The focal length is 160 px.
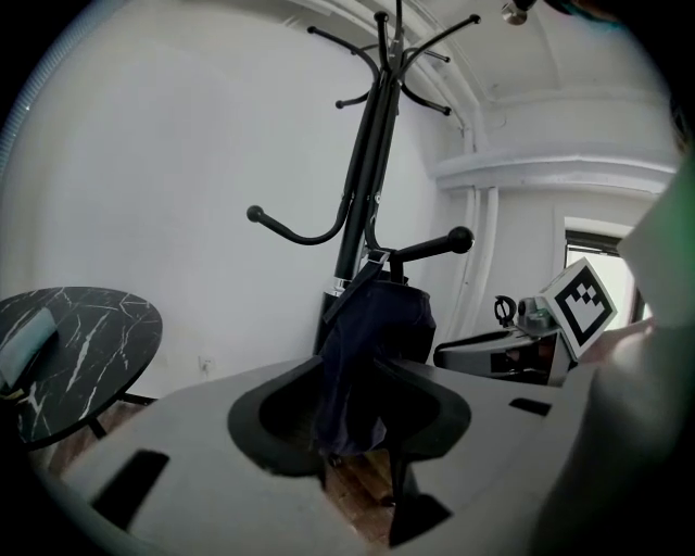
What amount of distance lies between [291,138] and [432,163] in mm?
1352

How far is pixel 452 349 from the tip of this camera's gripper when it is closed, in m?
0.117

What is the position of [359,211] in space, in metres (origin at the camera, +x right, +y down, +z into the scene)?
(0.015, -0.081, 0.194)

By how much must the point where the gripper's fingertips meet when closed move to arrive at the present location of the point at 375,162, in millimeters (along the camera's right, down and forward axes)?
(27, -203, 77)

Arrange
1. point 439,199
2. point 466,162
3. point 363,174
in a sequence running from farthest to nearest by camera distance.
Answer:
1. point 439,199
2. point 466,162
3. point 363,174

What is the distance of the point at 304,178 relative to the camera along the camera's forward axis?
2.399 feet

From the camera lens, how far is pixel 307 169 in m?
0.729

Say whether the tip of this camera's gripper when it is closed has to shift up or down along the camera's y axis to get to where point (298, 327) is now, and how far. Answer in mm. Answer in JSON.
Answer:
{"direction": "down", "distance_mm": 225}

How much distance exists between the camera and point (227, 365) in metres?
0.662

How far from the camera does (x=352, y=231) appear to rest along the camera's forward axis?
0.657 feet

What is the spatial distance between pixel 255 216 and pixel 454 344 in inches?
11.16

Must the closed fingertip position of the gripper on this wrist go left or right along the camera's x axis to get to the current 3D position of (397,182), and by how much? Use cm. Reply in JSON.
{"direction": "right", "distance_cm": 35.8}

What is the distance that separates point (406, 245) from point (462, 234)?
48.30 inches

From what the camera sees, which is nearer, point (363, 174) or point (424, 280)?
point (363, 174)

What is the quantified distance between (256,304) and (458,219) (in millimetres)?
1794

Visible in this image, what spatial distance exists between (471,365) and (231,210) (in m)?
0.860

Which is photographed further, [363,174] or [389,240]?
[389,240]

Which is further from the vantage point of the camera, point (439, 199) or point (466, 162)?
point (439, 199)

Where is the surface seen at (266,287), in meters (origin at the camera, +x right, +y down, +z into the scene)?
(-0.388, 0.049, 0.733)

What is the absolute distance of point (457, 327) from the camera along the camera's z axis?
1204 millimetres

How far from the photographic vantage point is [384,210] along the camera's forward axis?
1.053m

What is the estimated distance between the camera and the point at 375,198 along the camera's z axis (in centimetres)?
18.8

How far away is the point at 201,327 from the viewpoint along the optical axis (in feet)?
1.904

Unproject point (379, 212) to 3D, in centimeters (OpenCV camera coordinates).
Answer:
(20.8, -42.9, 103.2)

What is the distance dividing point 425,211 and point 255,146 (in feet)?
4.415

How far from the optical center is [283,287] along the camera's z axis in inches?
30.76

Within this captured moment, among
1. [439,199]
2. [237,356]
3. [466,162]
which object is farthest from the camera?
[439,199]
